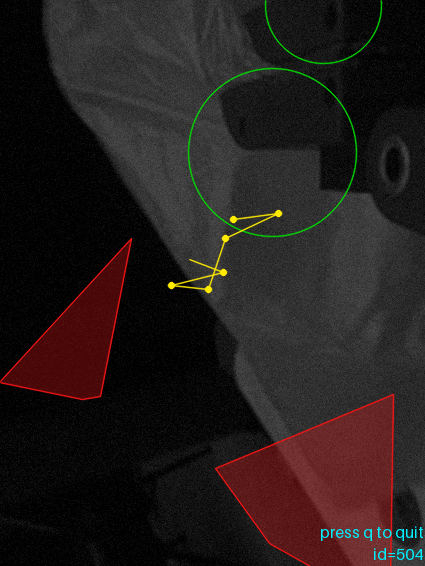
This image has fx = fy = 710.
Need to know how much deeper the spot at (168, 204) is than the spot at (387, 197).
Something like 9.0cm.
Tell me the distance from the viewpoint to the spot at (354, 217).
13.0cm or so.
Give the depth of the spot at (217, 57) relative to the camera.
Roughly 12.1cm from the viewpoint.
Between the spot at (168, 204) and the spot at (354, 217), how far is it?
approx 5.0cm
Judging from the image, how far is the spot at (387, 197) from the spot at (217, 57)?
5.9cm
